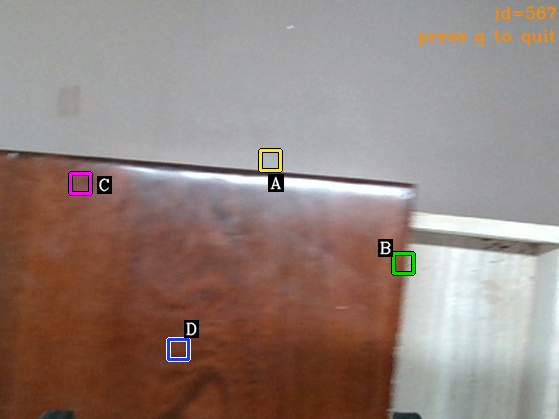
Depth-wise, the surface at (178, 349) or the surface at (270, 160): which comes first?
surface at (178, 349)
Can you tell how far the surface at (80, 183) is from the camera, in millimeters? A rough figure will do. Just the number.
311
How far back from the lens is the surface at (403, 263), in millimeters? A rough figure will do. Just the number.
291
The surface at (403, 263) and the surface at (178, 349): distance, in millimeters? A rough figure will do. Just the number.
134
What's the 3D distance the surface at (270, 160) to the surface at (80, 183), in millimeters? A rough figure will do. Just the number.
228
